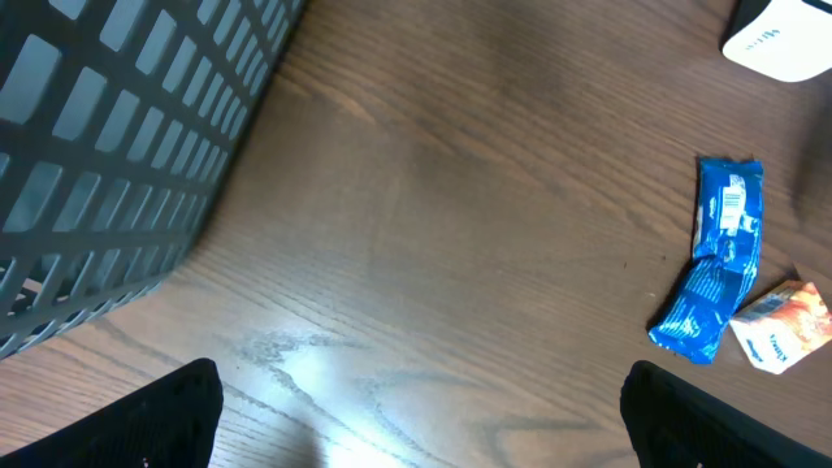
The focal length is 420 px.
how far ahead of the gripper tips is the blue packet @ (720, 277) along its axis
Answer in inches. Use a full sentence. The gripper's remaining advance to be level with the blue packet @ (720, 277) is 9.7 in.
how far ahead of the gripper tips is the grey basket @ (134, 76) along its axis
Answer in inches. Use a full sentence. The gripper's remaining advance to be level with the grey basket @ (134, 76) is 4.6 in.
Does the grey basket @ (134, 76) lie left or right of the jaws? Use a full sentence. The lateral correction needed for the grey basket @ (134, 76) is to the left.
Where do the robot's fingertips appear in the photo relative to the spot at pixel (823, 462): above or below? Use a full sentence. In the photo, the robot's fingertips are above the spot at pixel (823, 462).
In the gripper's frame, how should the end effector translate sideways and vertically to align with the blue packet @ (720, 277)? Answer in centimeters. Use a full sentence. The in-plane displacement from the gripper axis to the blue packet @ (720, 277) amounts to 26.8 cm to the right and 12.5 cm down.
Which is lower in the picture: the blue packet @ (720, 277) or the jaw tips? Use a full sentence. In the picture, the jaw tips appear lower than the blue packet @ (720, 277).
